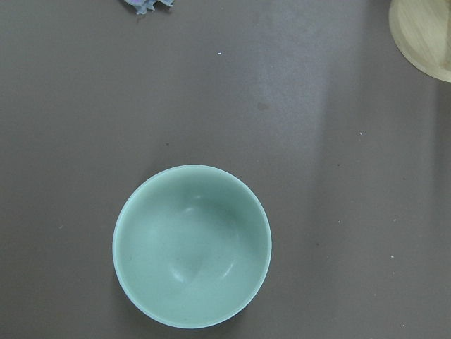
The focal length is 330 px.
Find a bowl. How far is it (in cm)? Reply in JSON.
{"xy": [192, 238], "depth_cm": 32.7}
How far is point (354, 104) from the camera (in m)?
0.361
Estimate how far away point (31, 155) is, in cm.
35.0
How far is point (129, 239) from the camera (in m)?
0.295
